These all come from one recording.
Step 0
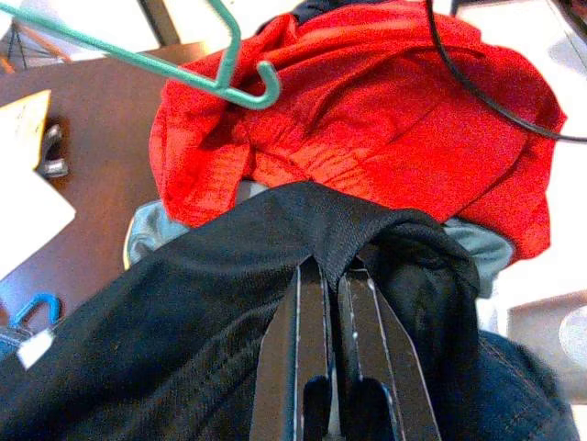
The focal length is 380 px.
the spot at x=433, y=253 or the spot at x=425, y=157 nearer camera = spot at x=433, y=253
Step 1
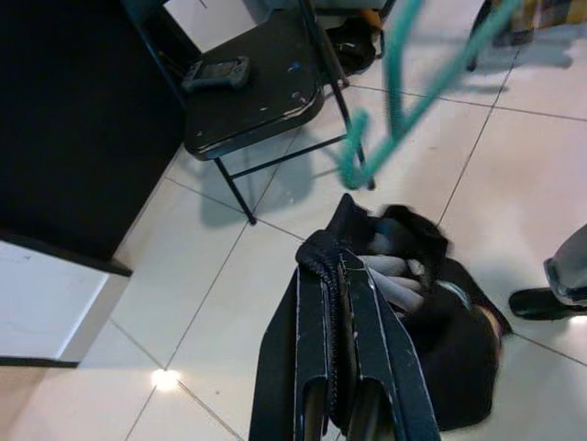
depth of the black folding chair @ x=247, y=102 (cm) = 88.8
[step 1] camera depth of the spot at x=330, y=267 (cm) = 8.9
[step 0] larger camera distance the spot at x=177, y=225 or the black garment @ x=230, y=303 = spot at x=177, y=225
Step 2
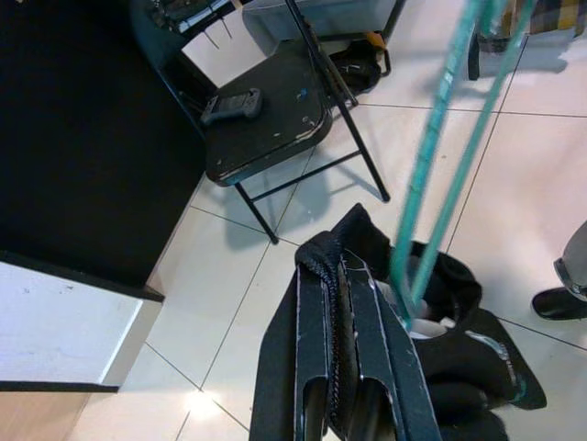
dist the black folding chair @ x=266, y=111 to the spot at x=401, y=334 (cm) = 95.2
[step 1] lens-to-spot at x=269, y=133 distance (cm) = 84.9
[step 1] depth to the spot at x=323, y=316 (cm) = 7.7
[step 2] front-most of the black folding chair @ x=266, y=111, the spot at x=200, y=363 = black folding chair @ x=266, y=111
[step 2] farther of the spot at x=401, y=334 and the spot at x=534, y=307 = spot at x=534, y=307
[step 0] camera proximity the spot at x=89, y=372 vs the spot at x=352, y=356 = spot at x=352, y=356
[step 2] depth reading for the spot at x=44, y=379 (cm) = 105.9
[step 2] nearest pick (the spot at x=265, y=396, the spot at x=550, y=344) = spot at x=265, y=396
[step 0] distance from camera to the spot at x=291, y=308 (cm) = 7.7
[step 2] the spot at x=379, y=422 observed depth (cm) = 6.7
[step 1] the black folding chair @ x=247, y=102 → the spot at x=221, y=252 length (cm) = 47.1
